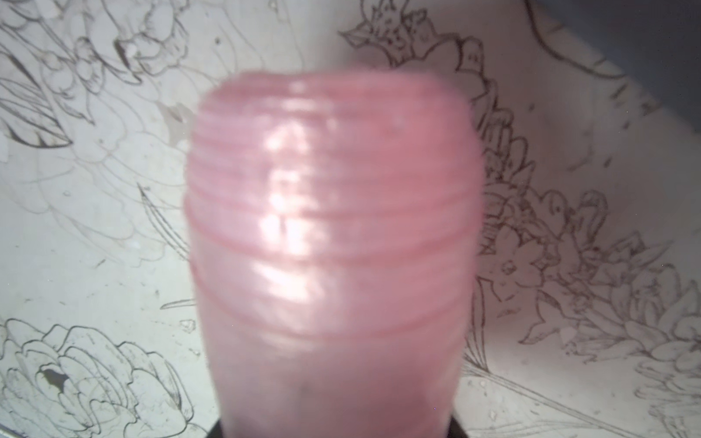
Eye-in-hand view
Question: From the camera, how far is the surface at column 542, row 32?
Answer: Depth: 6.9 cm.

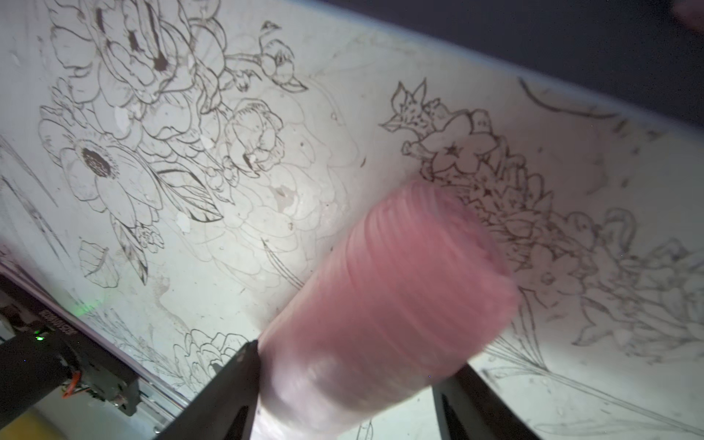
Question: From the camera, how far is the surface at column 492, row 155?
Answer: Depth: 8.1 cm.

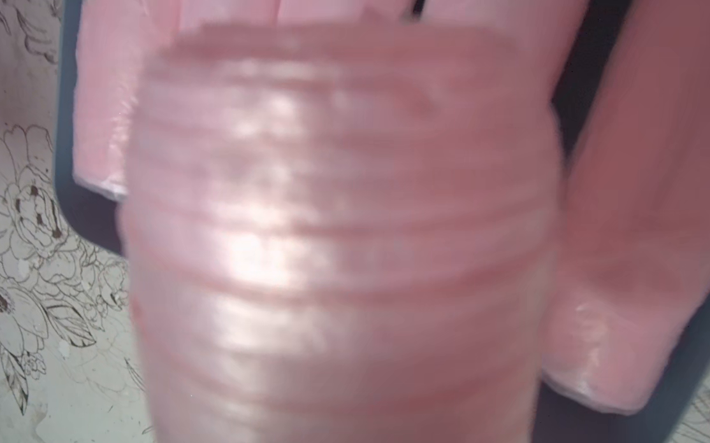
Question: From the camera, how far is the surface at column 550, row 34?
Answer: Depth: 13.3 cm.

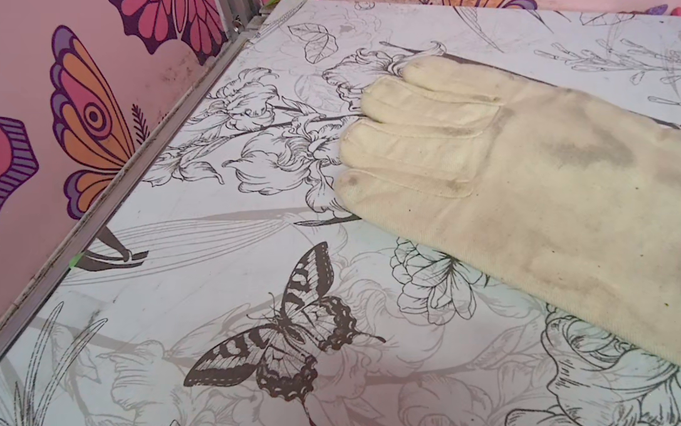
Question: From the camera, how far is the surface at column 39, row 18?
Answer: Depth: 30.4 cm.

